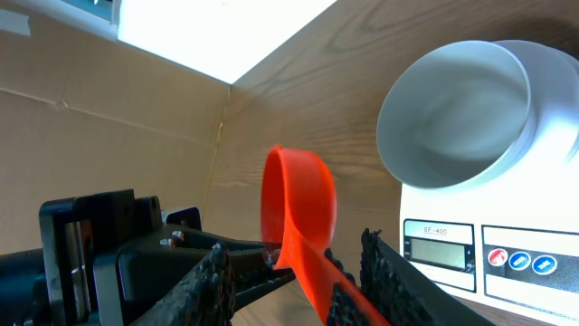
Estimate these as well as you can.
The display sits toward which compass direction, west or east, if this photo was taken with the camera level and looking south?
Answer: West.
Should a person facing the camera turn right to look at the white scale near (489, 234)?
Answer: No.
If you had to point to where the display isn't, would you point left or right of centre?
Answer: Left.
